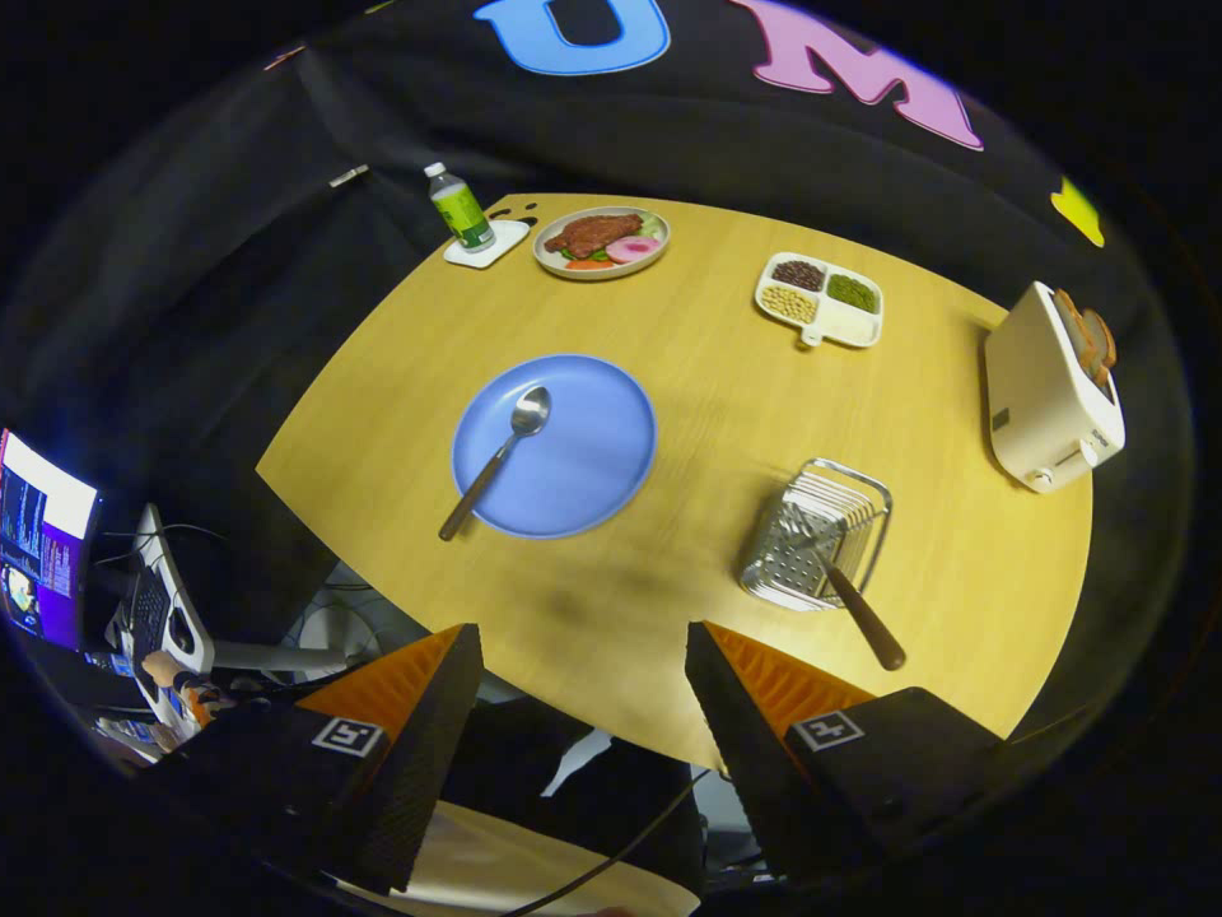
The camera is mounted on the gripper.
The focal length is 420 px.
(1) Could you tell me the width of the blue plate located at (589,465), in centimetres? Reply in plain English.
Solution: The blue plate located at (589,465) is roughly 19.9 cm across.
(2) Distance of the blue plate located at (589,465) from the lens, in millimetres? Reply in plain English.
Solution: Along the camera's viewing axis, the blue plate located at (589,465) is 378 mm out.
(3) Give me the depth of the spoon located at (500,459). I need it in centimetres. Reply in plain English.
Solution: The spoon located at (500,459) has a depth from the camera of 38.4 cm.
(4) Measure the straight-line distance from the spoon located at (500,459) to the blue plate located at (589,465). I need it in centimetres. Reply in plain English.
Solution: distance from the spoon located at (500,459) to the blue plate located at (589,465) is roughly 8.4 cm
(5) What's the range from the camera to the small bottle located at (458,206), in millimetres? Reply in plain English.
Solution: Seen from the camera, the small bottle located at (458,206) lies at a depth of 484 mm.
